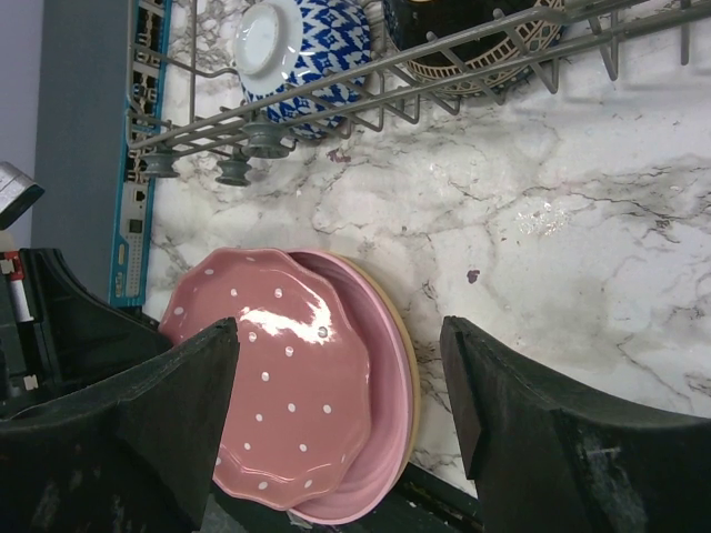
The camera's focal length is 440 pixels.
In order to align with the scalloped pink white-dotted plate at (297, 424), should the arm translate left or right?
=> left
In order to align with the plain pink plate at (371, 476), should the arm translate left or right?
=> right
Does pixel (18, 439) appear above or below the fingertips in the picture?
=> below
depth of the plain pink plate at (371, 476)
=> about 28.2 cm
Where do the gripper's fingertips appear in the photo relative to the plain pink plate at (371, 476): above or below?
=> above
